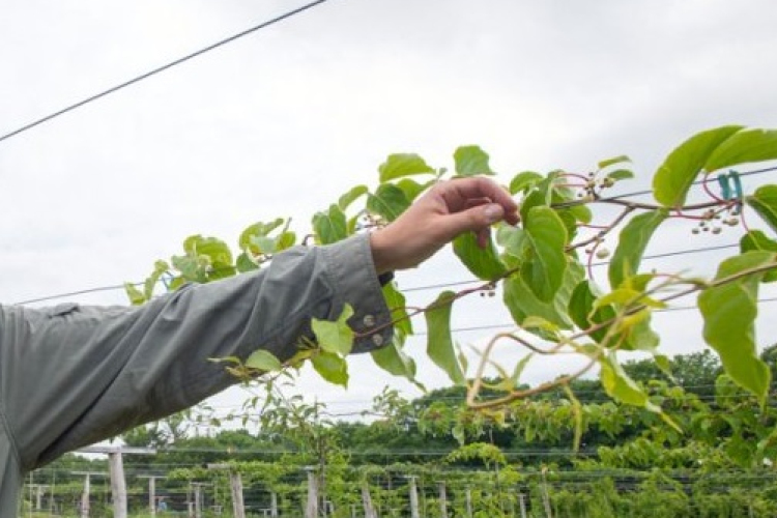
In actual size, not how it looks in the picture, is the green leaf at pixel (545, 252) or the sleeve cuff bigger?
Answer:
Larger one: the sleeve cuff.
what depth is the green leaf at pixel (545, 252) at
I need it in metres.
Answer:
Roughly 1.44 m.
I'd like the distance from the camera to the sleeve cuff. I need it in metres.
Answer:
Approximately 1.44 m.
